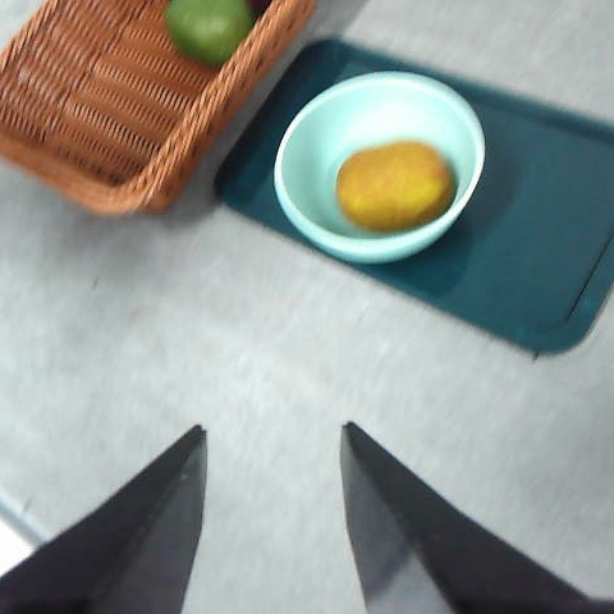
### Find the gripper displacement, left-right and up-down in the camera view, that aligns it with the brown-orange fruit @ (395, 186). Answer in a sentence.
The offset is 2.9 inches to the right and 0.5 inches up.

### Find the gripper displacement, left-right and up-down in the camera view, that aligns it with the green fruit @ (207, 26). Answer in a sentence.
The offset is 1.8 inches to the left and 4.3 inches up.

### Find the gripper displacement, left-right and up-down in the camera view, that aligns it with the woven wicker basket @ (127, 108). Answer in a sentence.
The offset is 4.6 inches to the left and 2.0 inches up.

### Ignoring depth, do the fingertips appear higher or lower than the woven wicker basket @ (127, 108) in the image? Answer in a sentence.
The fingertips are lower in the image.

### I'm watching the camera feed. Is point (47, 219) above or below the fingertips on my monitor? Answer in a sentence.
In the frame, point (47, 219) is above the fingertips.

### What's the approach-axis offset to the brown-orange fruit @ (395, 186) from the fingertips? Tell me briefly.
About 9.6 inches, forward only.

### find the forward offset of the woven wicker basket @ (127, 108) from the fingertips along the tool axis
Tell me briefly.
15.4 inches in the pointing direction.

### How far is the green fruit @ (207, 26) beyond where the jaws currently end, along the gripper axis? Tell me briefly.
About 13.9 inches.

